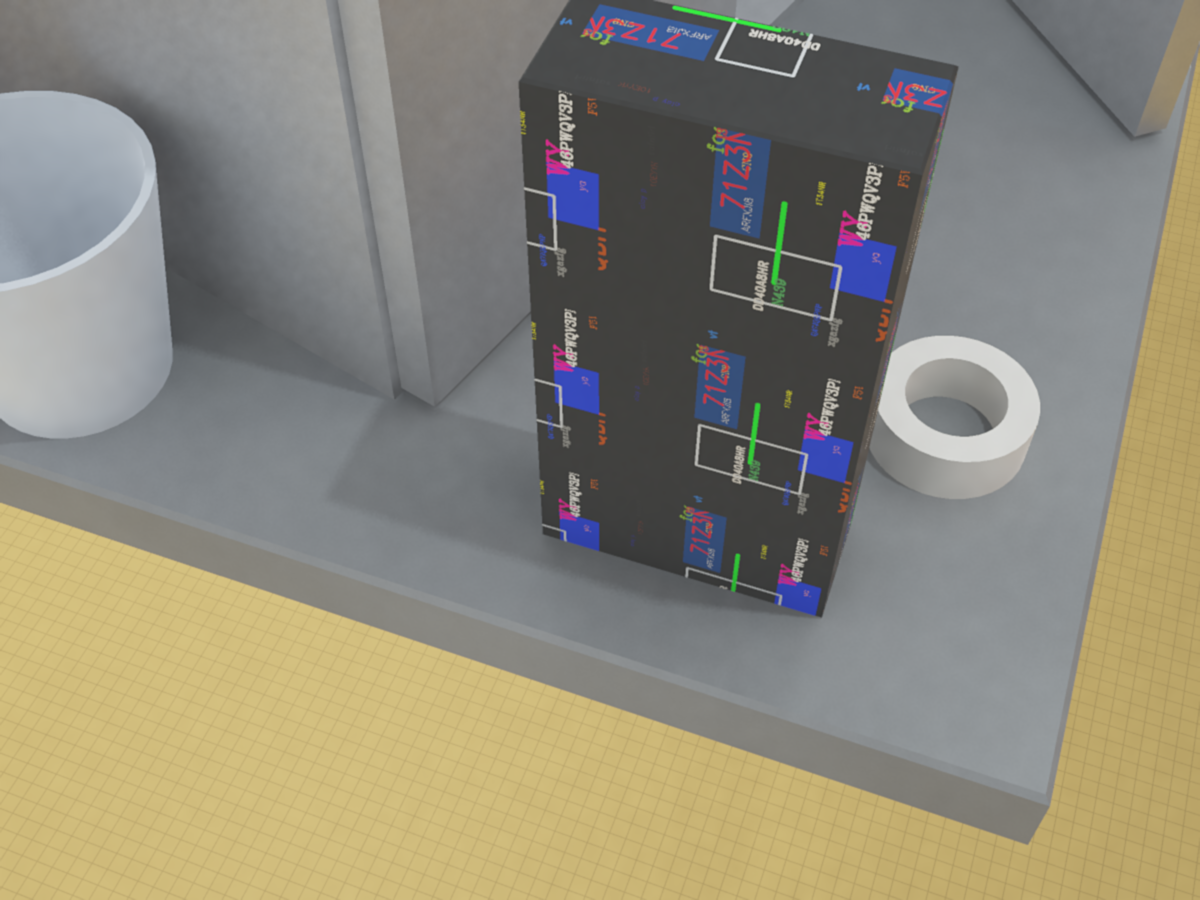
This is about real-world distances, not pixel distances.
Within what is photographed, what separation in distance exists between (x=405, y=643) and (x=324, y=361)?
96.9cm

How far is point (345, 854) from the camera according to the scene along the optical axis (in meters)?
1.300

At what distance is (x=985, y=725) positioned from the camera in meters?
0.409

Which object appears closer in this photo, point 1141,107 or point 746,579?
point 746,579

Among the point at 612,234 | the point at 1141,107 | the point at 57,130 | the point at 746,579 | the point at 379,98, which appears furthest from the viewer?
the point at 1141,107

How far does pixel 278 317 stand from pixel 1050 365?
0.258 m

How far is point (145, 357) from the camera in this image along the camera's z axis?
463 mm

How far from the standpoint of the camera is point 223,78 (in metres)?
0.413

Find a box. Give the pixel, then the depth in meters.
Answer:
(717,282), 0.339 meters

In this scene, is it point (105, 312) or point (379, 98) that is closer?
point (379, 98)

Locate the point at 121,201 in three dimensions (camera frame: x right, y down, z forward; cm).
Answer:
(-15.3, -7.9, 47.0)

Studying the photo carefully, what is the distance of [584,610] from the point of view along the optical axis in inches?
17.01

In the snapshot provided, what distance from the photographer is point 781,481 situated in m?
0.387

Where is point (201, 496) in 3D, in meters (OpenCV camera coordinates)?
(-0.124, 0.014, 0.458)

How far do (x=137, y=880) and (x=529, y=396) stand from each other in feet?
3.188

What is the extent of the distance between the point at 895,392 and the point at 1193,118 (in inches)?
65.30

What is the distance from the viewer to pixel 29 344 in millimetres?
425

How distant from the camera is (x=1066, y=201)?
1.771 ft
